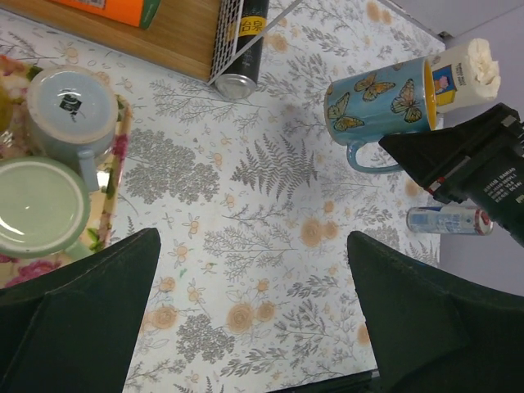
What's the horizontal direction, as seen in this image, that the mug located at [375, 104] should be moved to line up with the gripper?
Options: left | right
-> left
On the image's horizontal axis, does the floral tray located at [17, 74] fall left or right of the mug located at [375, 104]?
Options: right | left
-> left
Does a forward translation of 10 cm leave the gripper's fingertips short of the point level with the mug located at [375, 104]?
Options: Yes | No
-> Yes
